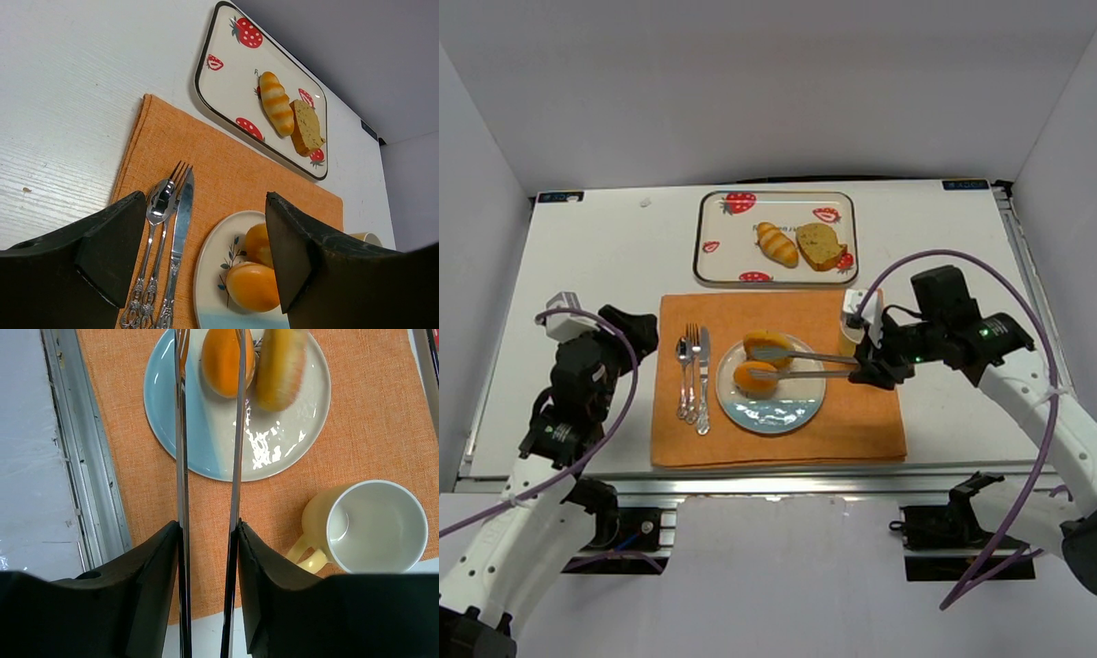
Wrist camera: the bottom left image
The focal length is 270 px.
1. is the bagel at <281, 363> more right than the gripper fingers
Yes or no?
yes
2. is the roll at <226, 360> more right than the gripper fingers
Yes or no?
yes
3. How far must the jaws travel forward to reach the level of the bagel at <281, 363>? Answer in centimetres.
~16.5 centimetres
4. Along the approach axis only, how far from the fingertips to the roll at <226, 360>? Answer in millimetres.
~184 millimetres
